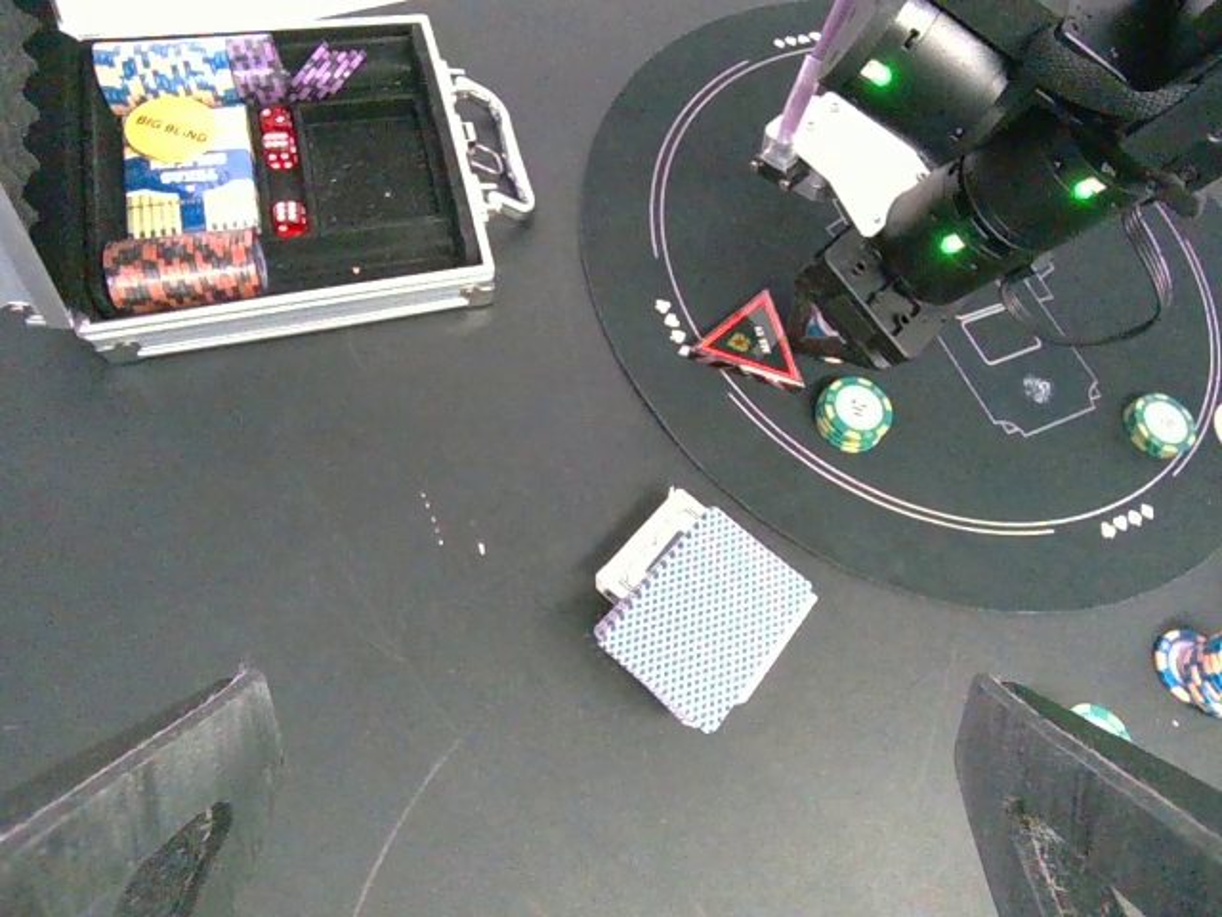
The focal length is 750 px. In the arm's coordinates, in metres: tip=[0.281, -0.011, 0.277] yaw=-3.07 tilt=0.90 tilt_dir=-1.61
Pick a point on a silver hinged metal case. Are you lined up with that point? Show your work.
Silver hinged metal case: pixel (489, 186)
Where the gripper would land if it went straight down: (541, 794)
Offset right in the image ≈ -0.048 m
Offset up in the image ≈ 0.337 m
Image right, in the arm's axes = (cos(yaw), sin(yaw)) = (cos(-3.07), sin(-3.07)) = (-0.997, -0.072)
Image up, in the arm's axes = (-sin(yaw), cos(yaw)) = (0.072, -0.997)
Move = offset right · image right + offset up · image up = -0.048 · (-0.997, -0.072) + 0.337 · (0.072, -0.997) = (0.072, -0.333) m
Target = tip + move = (0.281, -0.011) + (0.072, -0.333) = (0.353, -0.344) m
Distance to move = √(0.072² + (-0.333)²) = 0.341 m
Lined up (within 0.02 m)? 0.341 ≥ 0.02, so no
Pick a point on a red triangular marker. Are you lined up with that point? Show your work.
Red triangular marker: pixel (749, 342)
Where the gripper would land if it went straight down: (541, 794)
Offset right in the image ≈ 0.109 m
Offset up in the image ≈ 0.241 m
Image right, in the arm's axes = (cos(yaw), sin(yaw)) = (cos(-3.07), sin(-3.07)) = (-0.997, -0.072)
Image up, in the arm's axes = (-sin(yaw), cos(yaw)) = (0.072, -0.997)
Move = offset right · image right + offset up · image up = 0.109 · (-0.997, -0.072) + 0.241 · (0.072, -0.997) = (-0.091, -0.248) m
Target = tip + move = (0.281, -0.011) + (-0.091, -0.248) = (0.190, -0.259) m
Distance to move = √((-0.091)² + (-0.248)²) = 0.264 m
Lined up (within 0.02 m)? 0.264 ≥ 0.02, so no
